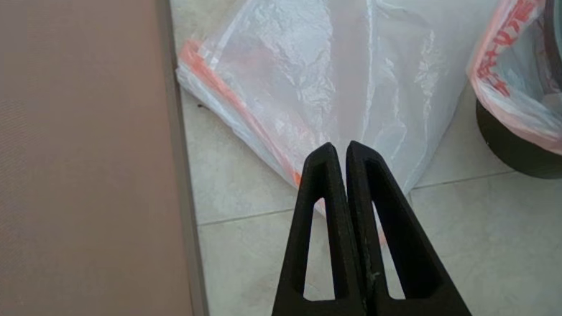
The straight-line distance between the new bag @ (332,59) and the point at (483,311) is 405 mm.
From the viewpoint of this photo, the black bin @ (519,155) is 593 mm away.
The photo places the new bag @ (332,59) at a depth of 656 mm.
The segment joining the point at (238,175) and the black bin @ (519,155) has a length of 390 mm.
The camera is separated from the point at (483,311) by 601 mm.
